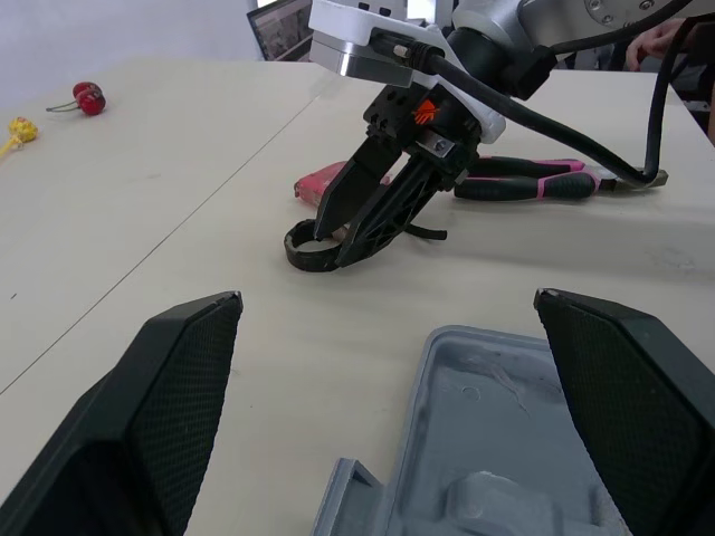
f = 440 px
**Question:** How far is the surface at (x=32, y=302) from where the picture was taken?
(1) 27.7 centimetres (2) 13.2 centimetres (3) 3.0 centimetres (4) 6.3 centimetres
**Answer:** (1)

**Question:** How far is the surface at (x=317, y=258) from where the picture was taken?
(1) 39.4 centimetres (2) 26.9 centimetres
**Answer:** (2)

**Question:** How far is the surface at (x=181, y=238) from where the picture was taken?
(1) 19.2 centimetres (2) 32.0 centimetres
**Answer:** (2)

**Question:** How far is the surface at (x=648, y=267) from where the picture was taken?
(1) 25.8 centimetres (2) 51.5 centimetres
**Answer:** (1)

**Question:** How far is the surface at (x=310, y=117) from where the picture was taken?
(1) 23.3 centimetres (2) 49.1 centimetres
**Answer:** (2)

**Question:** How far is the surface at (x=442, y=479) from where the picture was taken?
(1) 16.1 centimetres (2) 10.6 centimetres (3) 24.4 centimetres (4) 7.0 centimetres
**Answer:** (1)

